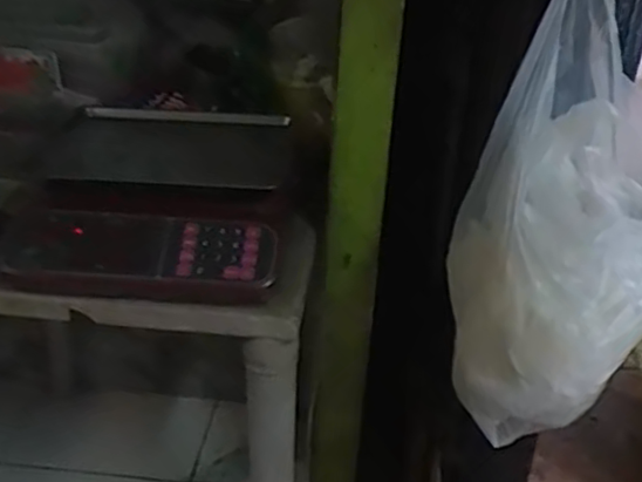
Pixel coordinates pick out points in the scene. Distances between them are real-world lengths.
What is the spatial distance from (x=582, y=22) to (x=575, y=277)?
258 mm

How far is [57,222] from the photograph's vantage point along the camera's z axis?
0.895 meters

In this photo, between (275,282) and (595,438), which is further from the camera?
(595,438)

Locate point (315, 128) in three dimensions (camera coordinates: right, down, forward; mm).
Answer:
(-8, -168, 1117)

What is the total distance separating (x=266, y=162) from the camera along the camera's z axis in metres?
1.127

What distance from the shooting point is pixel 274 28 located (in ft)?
3.957

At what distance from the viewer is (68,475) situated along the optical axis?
1.543 m

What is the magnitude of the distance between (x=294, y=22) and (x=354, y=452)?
68.4cm

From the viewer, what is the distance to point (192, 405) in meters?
1.729

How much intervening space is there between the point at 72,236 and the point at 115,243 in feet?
0.185

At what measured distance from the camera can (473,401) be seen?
707mm

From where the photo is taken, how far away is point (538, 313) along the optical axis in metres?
0.607

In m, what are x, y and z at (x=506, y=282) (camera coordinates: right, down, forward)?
(0.162, 0.036, 0.643)

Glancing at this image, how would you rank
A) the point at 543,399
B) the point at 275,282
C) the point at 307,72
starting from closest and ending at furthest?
the point at 543,399, the point at 275,282, the point at 307,72

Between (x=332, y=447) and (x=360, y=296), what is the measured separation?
29.6 cm

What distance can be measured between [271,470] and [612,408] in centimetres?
101.1

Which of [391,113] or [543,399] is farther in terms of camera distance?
[391,113]

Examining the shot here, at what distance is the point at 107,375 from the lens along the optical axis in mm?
1694

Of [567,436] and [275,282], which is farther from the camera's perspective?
[567,436]

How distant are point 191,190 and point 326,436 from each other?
1.566 feet

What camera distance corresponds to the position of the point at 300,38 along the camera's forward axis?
1.177 metres

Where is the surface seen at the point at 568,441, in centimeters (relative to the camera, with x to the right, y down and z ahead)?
(57.1, 46.2, 170.1)

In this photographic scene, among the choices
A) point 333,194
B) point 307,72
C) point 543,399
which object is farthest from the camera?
point 307,72
